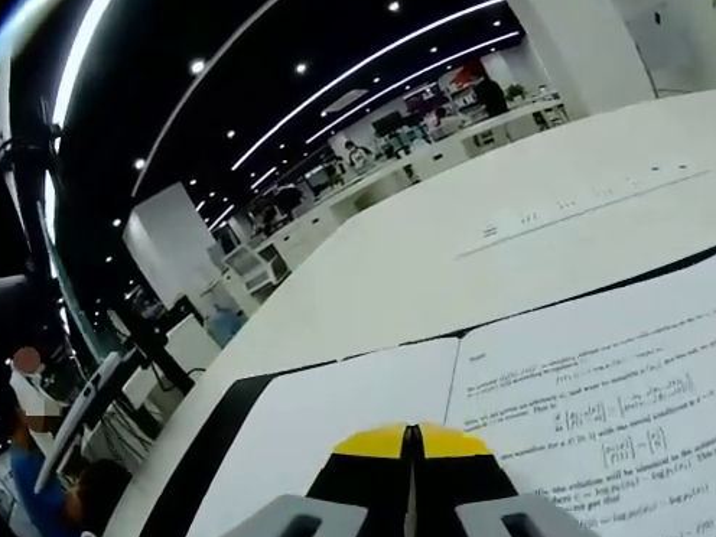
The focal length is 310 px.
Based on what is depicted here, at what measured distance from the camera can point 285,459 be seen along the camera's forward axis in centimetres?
16.1

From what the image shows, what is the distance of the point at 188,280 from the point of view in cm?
392.9

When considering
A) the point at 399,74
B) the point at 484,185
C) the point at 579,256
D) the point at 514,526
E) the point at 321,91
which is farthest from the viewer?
the point at 399,74

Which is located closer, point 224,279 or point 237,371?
point 237,371

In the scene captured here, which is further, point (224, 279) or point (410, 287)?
point (224, 279)

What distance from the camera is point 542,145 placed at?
51.9 cm

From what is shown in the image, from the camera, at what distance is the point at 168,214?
403.3cm

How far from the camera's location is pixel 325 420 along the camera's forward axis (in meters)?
0.17

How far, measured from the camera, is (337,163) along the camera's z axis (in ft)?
18.41

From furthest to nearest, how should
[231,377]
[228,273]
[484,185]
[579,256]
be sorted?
[228,273] > [484,185] > [231,377] > [579,256]

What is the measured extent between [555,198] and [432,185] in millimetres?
470

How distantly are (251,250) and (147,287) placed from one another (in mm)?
2658

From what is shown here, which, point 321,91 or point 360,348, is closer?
point 360,348

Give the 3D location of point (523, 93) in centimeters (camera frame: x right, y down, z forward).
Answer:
(257.5, -301.8, 391.6)

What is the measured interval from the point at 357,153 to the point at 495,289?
5929mm

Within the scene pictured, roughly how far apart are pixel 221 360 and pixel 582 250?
0.51 metres

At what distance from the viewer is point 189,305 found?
13.056 feet

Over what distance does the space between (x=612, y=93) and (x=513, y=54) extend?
15.216ft

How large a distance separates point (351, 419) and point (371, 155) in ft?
19.60

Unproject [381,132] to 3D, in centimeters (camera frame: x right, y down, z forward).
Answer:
(36.5, -253.3, 525.2)

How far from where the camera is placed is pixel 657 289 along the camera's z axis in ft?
0.30

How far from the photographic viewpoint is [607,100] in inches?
58.38

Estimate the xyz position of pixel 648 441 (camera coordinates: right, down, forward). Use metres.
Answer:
(0.090, 0.054, 0.050)
